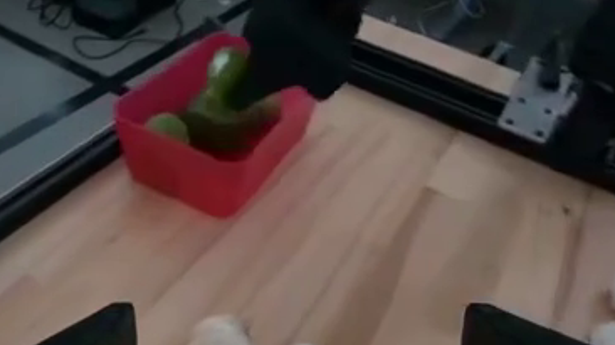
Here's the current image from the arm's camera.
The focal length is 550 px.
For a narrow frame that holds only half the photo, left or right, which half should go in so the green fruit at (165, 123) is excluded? right
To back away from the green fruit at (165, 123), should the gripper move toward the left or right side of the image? right
